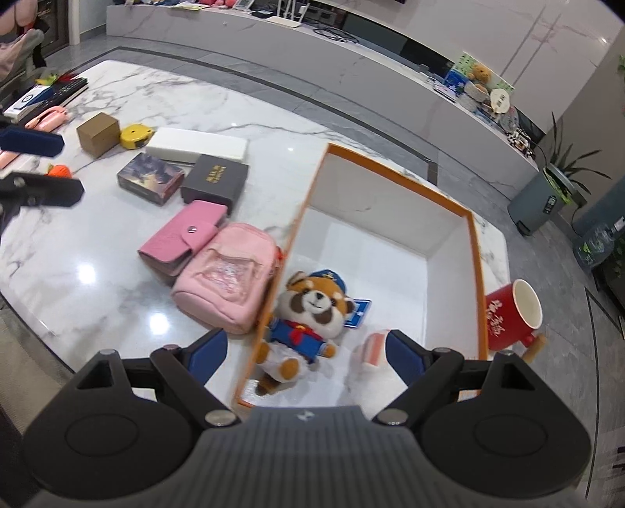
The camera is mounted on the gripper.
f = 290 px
The spot at (337, 115) — depth?
1: 1.7 ft
2: 2.8 ft
3: 4.7 ft
4: 7.8 ft
3
Give the depth of the spot at (382, 339) relative to the camera.
1: 0.6 ft
2: 0.2 ft
3: 0.3 ft
4: 1.0 ft
4
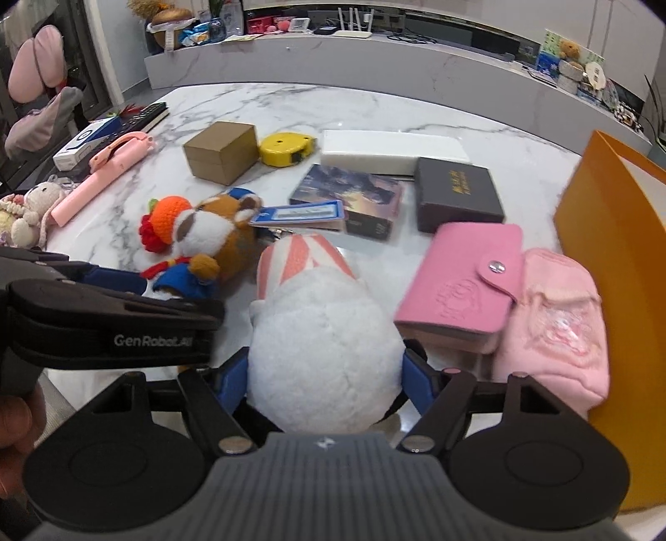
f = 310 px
The spot at (378, 353) — depth?
1: 0.4 ft
2: 0.8 ft
3: 0.2 ft
4: 1.5 ft
1
Give the depth of the spot at (226, 94) relative to the camera.
1: 0.4 ft
2: 0.8 ft
3: 0.2 ft
4: 1.6 ft
4
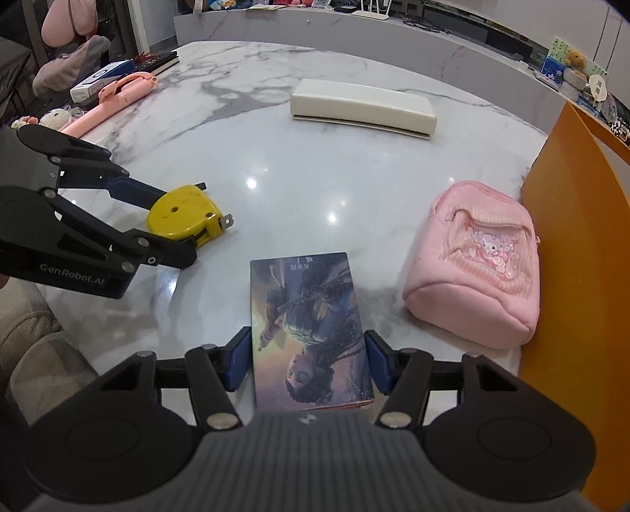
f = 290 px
The spot at (412, 77) — depth?
1: 0.7 ft
2: 1.3 ft
3: 5.2 ft
4: 2.6 ft
2
Give the depth of the spot at (219, 195) relative to the camera.
1: 1.6 ft
2: 0.8 ft
3: 0.4 ft
4: 3.2 ft
2
